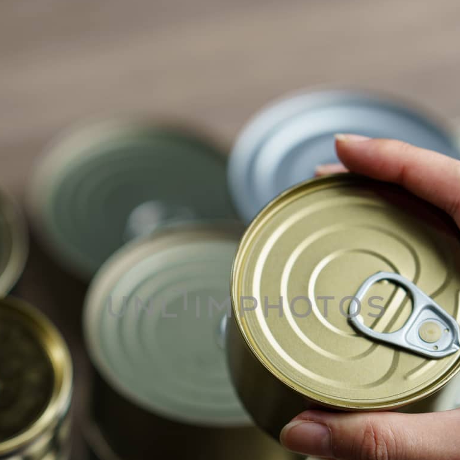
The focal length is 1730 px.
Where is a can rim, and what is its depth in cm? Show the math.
Location: (306, 390)
Edge pixels: (242, 238), (456, 373)
Size in the image = sqrt((456 - 242)**2 + (373 - 238)**2) = 253 px
Actual size ~ 7.1 cm
Depth = focal length * actual size / size in the image = 1730 * 7.1 / 253 = 48.5 cm
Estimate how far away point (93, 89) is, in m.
0.768
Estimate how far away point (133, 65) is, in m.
0.778
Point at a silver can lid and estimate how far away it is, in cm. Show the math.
Location: (312, 140)
Edge pixels: (228, 167), (426, 113)
Size in the image = sqrt((426 - 228)**2 + (167 - 113)**2) = 205 px
Actual size ~ 7.8 cm
Depth = focal length * actual size / size in the image = 1730 * 7.8 / 205 = 65.8 cm
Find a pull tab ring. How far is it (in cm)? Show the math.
Location: (417, 325)
Edge pixels: (358, 290), (459, 348)
Size in the image = sqrt((459 - 358)**2 + (348 - 290)**2) = 116 px
Actual size ~ 3.3 cm
Depth = focal length * actual size / size in the image = 1730 * 3.3 / 116 = 49.2 cm
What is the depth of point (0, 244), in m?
0.611
